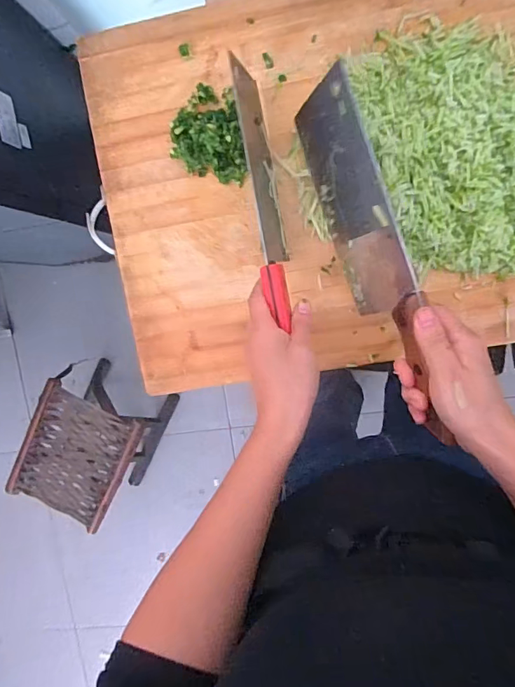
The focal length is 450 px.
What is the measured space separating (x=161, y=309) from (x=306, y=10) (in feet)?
1.036

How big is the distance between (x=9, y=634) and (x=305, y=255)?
1870mm

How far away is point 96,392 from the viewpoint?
49.02 inches

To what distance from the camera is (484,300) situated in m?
0.443

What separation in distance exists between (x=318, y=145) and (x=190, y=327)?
0.710ft

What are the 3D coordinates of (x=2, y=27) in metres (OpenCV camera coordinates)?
(-0.351, -0.436, 0.625)

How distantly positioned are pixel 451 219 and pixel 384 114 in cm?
11.3

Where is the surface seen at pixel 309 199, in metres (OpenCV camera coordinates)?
(0.051, -0.140, 0.442)

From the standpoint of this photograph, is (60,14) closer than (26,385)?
Yes

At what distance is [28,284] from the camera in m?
1.336

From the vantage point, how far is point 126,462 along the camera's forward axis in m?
1.026

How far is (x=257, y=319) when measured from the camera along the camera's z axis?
1.243ft

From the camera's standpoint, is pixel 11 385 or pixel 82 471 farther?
pixel 11 385

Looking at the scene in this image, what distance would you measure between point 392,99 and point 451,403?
27.5 centimetres

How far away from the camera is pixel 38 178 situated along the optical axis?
2.141ft

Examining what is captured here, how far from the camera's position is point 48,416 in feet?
3.408

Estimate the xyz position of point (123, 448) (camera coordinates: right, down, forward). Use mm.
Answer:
(-307, 239, 1034)

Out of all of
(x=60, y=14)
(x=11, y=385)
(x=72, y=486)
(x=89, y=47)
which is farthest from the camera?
(x=11, y=385)

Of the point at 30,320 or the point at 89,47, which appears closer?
the point at 89,47

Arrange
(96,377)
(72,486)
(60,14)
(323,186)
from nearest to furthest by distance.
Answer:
(323,186)
(60,14)
(72,486)
(96,377)

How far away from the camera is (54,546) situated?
1.636 m

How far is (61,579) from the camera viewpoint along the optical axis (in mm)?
1652

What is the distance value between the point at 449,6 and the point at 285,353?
34.7cm
